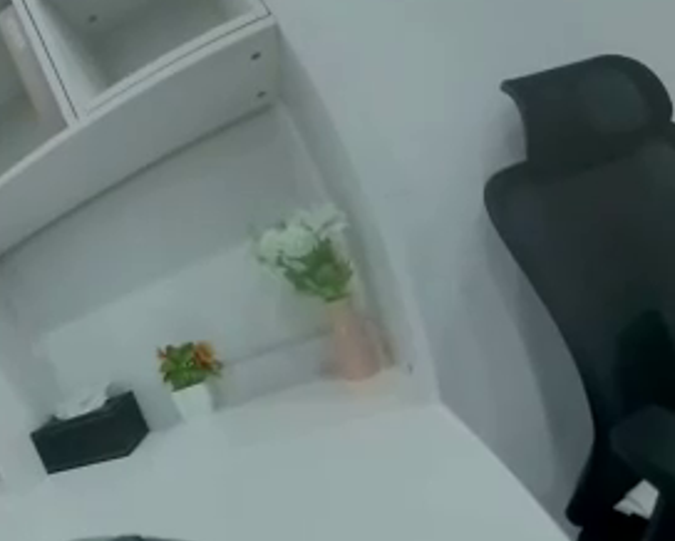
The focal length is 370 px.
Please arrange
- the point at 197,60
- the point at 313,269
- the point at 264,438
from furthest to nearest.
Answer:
the point at 313,269 > the point at 264,438 > the point at 197,60

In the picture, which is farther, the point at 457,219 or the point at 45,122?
the point at 457,219

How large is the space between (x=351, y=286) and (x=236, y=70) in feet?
1.162

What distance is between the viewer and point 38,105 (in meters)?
0.416

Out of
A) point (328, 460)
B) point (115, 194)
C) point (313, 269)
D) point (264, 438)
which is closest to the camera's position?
point (328, 460)

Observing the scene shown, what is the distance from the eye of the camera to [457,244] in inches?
29.39

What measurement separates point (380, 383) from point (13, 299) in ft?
2.495

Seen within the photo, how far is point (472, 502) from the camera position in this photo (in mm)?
290

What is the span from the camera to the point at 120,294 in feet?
2.137

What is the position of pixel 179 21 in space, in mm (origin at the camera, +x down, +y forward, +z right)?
(-499, 655, -248)

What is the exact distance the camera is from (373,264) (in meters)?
0.545

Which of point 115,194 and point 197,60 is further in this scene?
point 115,194

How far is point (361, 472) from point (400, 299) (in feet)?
0.680

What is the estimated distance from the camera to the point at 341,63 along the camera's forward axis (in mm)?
713

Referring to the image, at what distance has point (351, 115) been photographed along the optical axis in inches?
28.21

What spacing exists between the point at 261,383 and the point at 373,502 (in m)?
0.403

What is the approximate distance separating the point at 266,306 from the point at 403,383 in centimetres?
27.9

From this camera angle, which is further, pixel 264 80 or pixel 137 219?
pixel 137 219

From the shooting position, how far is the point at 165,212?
66.9cm

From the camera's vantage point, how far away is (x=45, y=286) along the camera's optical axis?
24.57 inches

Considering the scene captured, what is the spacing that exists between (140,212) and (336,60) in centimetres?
46.2

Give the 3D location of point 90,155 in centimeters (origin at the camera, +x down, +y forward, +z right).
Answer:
(-20.0, 49.6, -35.4)

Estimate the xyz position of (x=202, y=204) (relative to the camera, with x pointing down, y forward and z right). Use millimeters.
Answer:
(-129, 680, -238)
